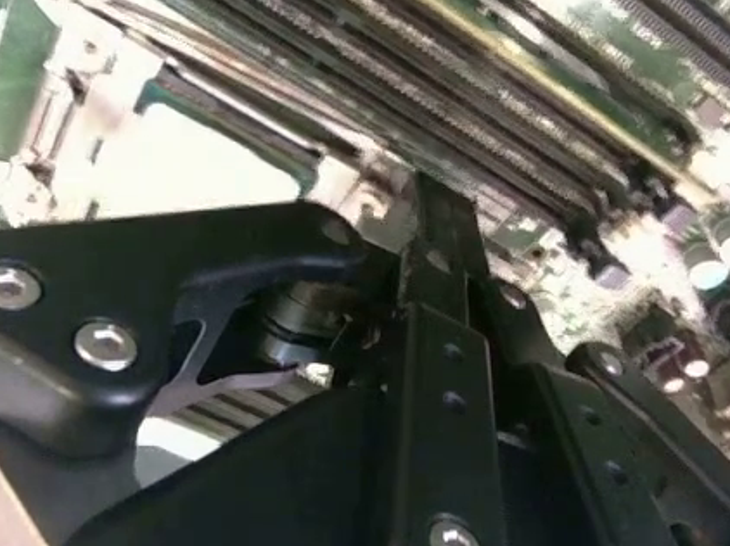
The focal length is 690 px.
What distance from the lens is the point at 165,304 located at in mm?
81

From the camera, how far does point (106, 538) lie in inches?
2.29

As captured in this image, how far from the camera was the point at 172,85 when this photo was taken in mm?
150

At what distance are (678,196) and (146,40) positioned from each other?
4.67 inches

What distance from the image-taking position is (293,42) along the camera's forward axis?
0.470 ft

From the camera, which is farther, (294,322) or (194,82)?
(194,82)

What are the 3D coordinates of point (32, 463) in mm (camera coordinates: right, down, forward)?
(-33, 19, 68)

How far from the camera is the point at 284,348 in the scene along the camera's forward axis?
11.0 cm

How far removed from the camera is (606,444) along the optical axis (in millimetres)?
86

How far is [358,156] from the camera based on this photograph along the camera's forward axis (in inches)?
6.31

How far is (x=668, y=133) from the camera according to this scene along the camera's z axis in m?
0.142

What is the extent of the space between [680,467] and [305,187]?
10.0 centimetres

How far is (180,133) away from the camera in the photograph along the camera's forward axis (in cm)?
15.4

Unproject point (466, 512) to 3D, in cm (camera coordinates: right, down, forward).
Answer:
(1.0, 2.3, 6.8)

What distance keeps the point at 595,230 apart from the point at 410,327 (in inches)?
3.18

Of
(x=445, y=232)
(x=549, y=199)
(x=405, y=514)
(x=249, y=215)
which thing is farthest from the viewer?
(x=549, y=199)

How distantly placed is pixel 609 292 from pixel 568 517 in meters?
0.114

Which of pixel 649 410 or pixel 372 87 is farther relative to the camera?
pixel 372 87

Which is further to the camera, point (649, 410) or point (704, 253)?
point (704, 253)

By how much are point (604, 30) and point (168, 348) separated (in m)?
0.110

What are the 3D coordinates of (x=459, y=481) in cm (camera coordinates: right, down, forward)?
(1.0, 2.2, 7.1)

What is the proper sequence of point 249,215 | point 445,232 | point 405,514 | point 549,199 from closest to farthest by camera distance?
point 405,514, point 249,215, point 445,232, point 549,199

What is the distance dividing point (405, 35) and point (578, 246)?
0.203 ft
